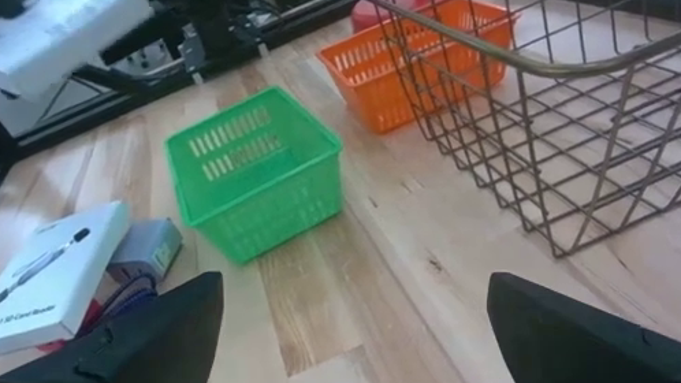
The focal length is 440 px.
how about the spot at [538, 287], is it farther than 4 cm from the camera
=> yes
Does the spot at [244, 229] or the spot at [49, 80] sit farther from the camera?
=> My answer is the spot at [244, 229].
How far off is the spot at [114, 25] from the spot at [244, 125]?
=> Somewhere around 16.6 cm.
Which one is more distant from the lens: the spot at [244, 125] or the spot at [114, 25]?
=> That's the spot at [244, 125].
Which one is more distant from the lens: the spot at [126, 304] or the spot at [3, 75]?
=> The spot at [126, 304] lies farther out.
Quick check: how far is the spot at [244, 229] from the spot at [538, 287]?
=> I get 22.0 cm.
